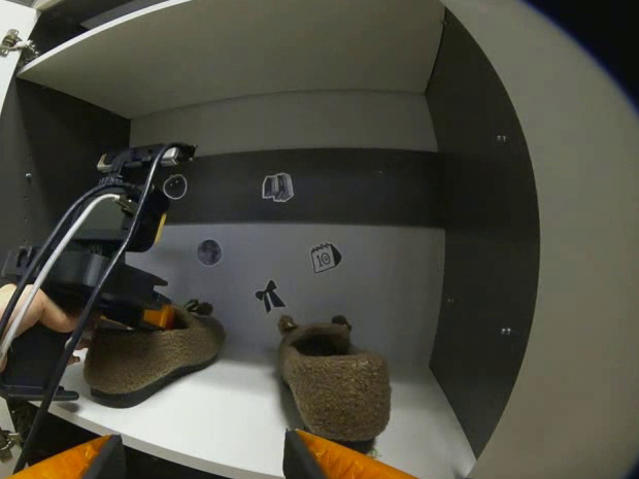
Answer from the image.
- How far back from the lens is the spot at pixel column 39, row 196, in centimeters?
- about 30.1 cm
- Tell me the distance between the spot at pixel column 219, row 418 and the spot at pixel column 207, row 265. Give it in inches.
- about 10.8 in
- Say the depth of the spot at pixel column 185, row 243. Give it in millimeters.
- about 463 mm
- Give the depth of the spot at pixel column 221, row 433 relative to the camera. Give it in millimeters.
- about 213 mm
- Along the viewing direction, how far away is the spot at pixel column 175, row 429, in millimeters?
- about 207 mm
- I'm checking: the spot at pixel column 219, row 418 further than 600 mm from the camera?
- no
